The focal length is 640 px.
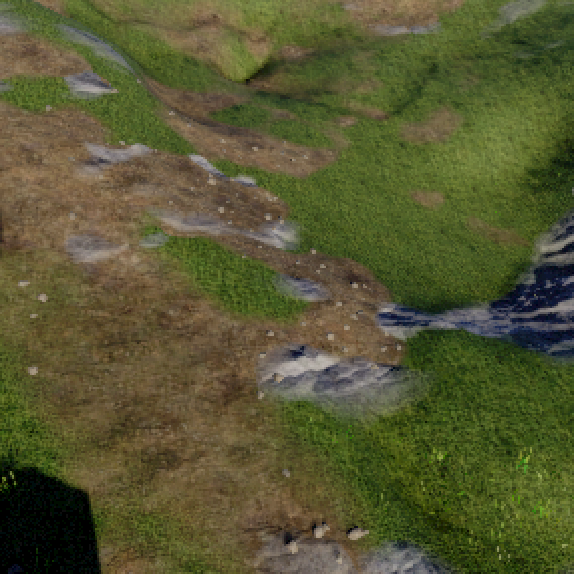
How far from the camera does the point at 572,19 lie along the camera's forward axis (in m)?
41.9

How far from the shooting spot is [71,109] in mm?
26633

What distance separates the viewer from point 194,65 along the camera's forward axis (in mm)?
39626

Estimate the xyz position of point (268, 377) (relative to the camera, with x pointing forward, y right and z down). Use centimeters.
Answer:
(1918, -43, 262)

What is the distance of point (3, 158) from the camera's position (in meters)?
23.7

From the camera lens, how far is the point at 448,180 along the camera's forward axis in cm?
3411

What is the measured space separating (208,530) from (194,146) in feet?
60.0

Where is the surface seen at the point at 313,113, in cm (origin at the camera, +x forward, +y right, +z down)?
(3630, 161, -987)

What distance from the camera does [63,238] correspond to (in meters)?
21.8

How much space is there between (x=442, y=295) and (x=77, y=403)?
15.3 metres

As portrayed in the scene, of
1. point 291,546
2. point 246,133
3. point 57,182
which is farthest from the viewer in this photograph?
point 246,133

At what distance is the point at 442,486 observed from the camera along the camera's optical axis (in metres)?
17.9

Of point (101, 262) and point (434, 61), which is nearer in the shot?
point (101, 262)

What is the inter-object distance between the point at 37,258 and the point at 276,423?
30.1ft

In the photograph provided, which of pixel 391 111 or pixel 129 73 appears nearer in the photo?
pixel 129 73

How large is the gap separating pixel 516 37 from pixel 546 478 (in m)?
34.7

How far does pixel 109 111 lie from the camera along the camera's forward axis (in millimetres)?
27502

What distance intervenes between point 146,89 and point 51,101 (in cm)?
514

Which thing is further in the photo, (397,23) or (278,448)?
(397,23)

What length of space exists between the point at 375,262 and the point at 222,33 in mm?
23610

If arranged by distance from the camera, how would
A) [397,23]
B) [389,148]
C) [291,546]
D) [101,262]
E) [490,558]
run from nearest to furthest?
[291,546] < [490,558] < [101,262] < [389,148] < [397,23]

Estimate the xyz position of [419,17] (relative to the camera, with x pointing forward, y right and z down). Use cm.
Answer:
(4526, 975, -1967)

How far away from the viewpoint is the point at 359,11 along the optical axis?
1786 inches
